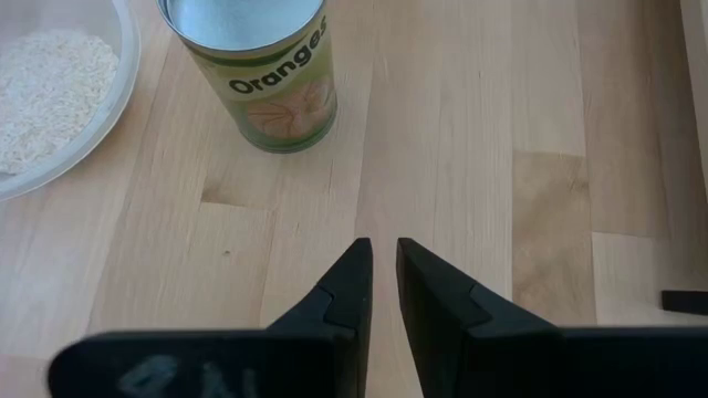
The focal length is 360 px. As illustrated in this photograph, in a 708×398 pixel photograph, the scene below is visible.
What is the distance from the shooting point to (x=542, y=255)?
207 millimetres

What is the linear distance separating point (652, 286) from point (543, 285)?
0.063 m

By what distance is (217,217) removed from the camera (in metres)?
0.212

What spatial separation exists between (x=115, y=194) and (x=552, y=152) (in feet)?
0.895

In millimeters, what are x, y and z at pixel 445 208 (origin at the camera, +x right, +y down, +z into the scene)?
(54, 6, 215)

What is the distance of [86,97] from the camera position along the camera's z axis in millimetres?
218

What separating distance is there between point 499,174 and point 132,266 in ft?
0.740

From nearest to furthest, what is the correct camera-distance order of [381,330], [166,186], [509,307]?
1. [509,307]
2. [381,330]
3. [166,186]

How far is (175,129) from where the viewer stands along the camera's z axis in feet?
0.746

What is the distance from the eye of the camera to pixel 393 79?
0.238m

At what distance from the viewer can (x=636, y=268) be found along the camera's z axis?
0.205 meters

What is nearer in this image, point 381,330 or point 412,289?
point 412,289

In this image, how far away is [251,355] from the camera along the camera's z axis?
0.032 meters

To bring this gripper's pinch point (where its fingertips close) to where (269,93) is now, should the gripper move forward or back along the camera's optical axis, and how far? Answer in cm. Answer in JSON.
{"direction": "forward", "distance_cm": 4.8}

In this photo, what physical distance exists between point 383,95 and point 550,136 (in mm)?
111

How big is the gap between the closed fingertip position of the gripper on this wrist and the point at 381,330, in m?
0.102

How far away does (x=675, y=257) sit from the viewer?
0.207 metres

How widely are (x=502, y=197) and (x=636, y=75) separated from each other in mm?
132

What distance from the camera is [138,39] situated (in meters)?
0.201

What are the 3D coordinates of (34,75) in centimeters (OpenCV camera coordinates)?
(-20.3, -7.8, 22.4)

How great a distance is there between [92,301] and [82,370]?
0.694ft

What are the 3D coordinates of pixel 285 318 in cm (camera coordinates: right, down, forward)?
(-1.2, 2.0, 6.0)

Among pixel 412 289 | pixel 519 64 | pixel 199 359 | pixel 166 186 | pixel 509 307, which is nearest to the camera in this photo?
pixel 199 359

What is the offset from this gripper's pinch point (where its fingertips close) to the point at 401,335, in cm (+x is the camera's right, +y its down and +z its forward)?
(1.5, 5.7, 8.6)

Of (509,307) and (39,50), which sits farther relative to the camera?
(39,50)

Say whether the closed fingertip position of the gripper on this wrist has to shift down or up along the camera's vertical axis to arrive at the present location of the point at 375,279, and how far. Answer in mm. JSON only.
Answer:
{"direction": "down", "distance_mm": 27}
